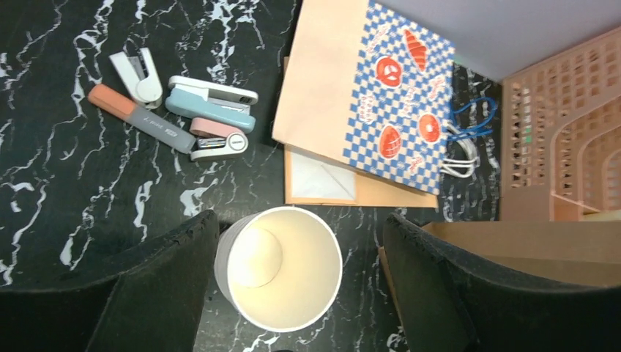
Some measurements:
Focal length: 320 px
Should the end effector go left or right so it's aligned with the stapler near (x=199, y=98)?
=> Left
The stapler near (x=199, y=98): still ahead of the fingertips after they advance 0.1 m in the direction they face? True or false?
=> True
